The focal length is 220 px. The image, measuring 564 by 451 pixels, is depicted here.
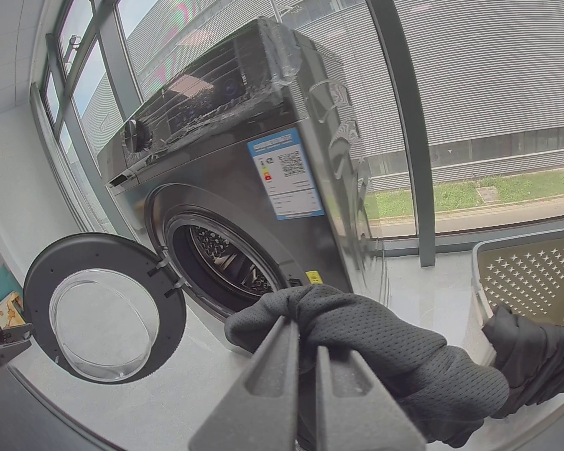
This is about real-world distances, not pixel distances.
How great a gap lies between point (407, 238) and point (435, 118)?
0.55 metres

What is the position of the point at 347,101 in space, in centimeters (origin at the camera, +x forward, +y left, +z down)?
(43.4, -14.8, -28.3)

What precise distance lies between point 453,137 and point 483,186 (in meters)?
0.26

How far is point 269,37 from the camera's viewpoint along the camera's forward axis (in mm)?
173

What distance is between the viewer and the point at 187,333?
100.6cm

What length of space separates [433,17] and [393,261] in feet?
3.27

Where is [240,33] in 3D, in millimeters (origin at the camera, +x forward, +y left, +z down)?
(179, 50, -205)

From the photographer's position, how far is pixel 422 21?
0.43m

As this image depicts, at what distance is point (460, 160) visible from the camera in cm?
65.5

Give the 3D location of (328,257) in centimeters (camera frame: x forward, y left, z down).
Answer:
(30.0, -6.5, 4.5)

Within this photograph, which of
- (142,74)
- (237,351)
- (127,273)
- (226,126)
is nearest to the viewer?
(226,126)

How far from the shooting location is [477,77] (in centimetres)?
45.6

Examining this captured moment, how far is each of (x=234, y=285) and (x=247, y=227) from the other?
355 millimetres

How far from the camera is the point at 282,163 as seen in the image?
0.805ft

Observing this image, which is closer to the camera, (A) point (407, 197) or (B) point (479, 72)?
(B) point (479, 72)

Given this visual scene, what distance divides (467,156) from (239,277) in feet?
3.07

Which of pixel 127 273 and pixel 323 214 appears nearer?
pixel 323 214

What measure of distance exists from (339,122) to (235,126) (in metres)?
0.20

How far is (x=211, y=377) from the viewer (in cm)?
75.6

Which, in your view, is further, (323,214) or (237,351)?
(237,351)

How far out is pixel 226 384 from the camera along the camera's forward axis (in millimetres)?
709

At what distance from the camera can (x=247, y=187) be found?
0.29 metres

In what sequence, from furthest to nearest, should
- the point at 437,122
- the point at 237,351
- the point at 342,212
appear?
the point at 237,351 > the point at 437,122 > the point at 342,212
